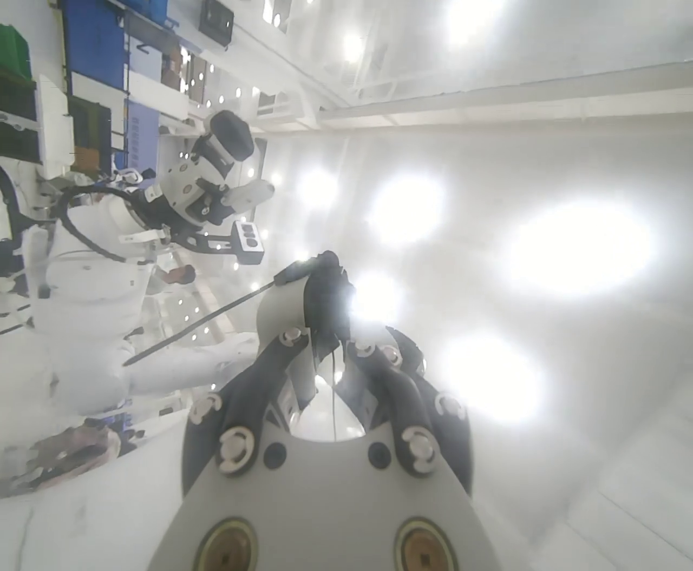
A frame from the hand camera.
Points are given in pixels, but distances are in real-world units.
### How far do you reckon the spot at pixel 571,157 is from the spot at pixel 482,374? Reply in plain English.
Approximately 4.34 m.

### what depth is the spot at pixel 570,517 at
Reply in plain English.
5.06 m.

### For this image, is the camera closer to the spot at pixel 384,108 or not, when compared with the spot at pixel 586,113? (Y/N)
N

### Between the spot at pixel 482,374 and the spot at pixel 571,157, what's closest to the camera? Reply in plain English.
the spot at pixel 571,157

